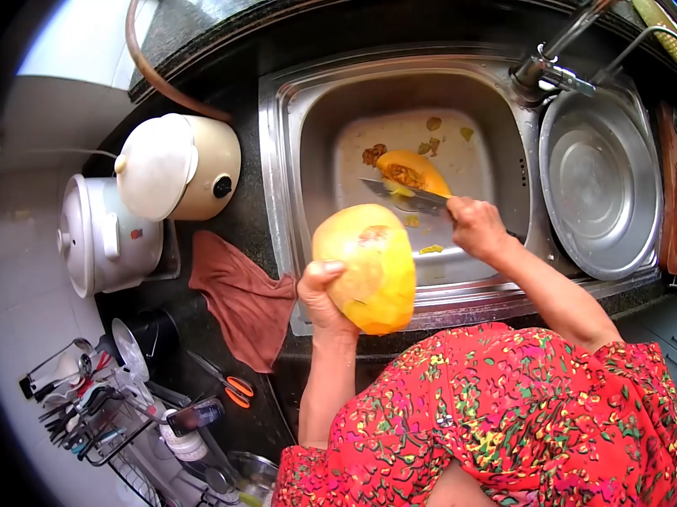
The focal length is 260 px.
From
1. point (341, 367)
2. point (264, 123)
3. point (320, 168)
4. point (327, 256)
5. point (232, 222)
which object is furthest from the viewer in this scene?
point (320, 168)

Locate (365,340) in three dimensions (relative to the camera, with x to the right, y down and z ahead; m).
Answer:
(0.039, 0.135, 0.385)

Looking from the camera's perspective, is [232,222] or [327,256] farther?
[232,222]

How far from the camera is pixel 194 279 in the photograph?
44.8cm

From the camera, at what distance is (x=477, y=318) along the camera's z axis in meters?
0.34

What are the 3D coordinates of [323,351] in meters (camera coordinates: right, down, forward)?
(-0.018, 0.107, 0.273)

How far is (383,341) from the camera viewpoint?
38.3cm

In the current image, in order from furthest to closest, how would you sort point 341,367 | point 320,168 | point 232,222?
point 320,168 → point 232,222 → point 341,367

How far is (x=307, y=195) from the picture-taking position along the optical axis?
433mm

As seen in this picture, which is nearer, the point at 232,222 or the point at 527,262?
the point at 527,262

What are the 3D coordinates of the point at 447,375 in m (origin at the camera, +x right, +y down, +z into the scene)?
(0.092, 0.106, 0.192)

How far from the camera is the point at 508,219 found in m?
0.44

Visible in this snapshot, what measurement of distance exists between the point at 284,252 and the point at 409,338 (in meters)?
0.24

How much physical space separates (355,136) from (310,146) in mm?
135

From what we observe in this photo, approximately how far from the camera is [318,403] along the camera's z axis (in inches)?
11.12

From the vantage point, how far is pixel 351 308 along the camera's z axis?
242mm

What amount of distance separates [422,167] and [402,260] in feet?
0.98

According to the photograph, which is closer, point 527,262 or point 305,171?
point 527,262

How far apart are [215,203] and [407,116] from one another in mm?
405

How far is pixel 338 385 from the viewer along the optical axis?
0.28 metres

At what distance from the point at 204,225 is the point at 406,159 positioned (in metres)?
0.41

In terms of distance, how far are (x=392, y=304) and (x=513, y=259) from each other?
0.578 feet

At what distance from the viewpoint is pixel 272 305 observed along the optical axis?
16.65 inches
